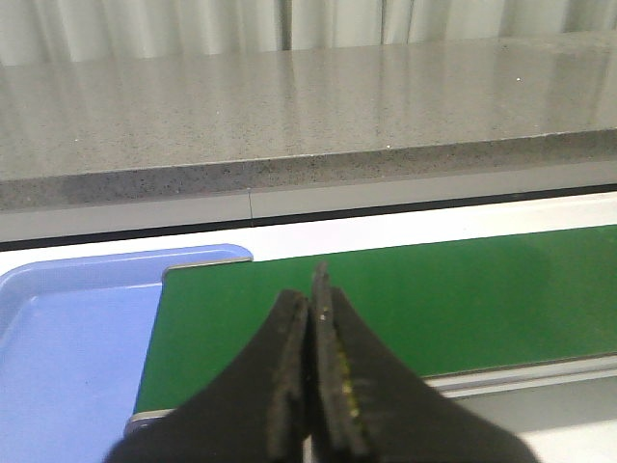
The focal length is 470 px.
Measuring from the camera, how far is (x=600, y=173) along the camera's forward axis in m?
0.640

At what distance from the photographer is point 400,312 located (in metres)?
0.361

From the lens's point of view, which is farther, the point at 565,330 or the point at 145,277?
the point at 145,277

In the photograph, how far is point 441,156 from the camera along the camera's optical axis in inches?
23.18

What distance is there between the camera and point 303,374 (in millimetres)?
87

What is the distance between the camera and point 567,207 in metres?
0.603

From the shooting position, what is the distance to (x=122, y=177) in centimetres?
54.9

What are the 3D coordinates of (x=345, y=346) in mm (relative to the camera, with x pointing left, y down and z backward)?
(-6, 23, -81)

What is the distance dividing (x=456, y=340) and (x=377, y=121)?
1.303 feet

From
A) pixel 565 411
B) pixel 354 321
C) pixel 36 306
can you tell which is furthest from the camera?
pixel 36 306

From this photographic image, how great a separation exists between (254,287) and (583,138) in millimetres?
467

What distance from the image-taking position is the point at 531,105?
0.676 meters

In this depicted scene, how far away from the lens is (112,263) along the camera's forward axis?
0.493 meters

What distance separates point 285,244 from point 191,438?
51.1 cm

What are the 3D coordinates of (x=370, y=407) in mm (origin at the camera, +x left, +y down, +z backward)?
(-8, 27, -64)

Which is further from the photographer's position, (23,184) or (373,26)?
(373,26)

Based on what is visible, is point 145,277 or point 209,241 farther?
point 209,241

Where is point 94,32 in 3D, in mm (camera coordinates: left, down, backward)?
(478, -396, -1063)

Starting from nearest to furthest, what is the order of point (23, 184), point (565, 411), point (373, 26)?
point (565, 411) → point (23, 184) → point (373, 26)

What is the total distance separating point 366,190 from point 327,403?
542mm

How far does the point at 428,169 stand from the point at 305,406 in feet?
1.766

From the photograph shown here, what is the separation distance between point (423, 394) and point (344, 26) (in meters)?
1.170

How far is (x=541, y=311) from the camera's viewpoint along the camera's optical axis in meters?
0.354
